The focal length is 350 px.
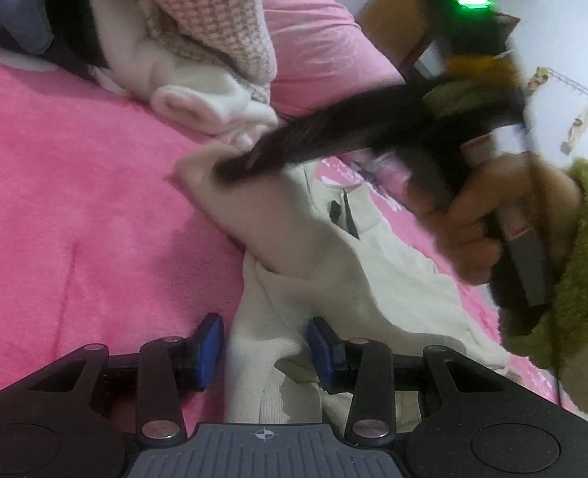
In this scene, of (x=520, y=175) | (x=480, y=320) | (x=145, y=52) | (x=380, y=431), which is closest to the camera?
(x=380, y=431)

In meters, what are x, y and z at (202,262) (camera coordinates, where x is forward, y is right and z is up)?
(0.181, -0.048, -0.012)

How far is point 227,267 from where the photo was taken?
19.3 cm

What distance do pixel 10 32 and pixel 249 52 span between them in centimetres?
24.6

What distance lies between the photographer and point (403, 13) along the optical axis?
206.9 centimetres

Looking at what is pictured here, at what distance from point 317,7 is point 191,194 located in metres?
0.50

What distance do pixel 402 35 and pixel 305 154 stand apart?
2.69 meters

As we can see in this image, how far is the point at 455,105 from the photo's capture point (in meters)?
0.12

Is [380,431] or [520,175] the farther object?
[520,175]

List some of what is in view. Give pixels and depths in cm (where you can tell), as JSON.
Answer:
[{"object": "cream sweater", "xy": [340, 272]}, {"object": "pink duvet roll", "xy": [311, 39], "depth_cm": 55.3}, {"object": "pink bed cover", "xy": [50, 224], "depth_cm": 12.2}]

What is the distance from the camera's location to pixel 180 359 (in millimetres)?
94

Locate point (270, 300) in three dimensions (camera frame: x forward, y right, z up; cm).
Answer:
(16.4, -1.1, -2.9)

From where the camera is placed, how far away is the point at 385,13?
2008 millimetres

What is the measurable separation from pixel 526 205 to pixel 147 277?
179 millimetres

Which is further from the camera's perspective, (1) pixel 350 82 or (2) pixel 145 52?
(1) pixel 350 82

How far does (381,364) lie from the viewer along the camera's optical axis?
0.09 metres

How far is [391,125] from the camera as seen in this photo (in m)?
0.14

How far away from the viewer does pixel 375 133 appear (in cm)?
14.0
